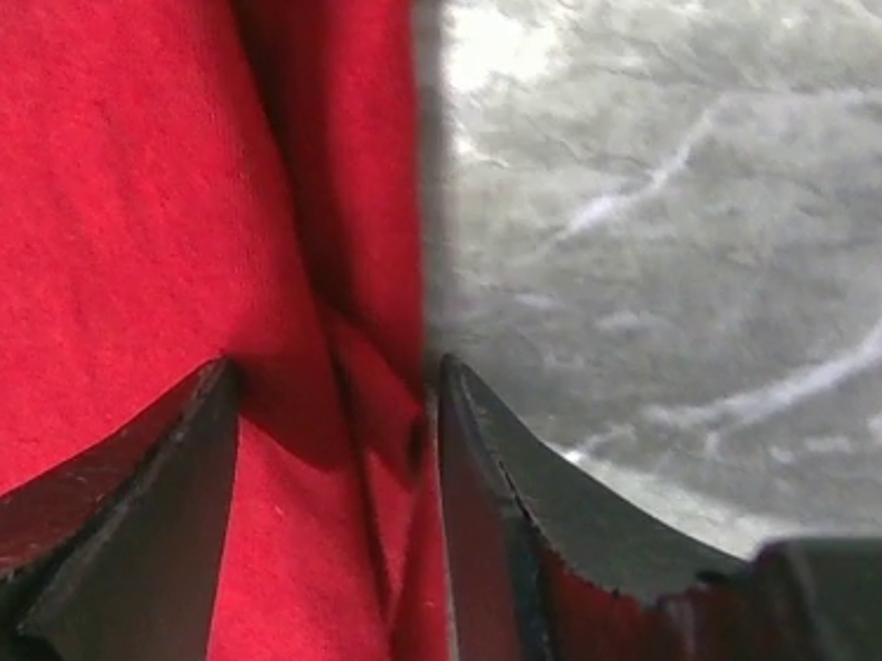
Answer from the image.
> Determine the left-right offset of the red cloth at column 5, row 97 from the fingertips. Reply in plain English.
Something like 51 mm to the left.
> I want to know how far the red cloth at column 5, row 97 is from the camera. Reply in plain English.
Maybe 143 mm.
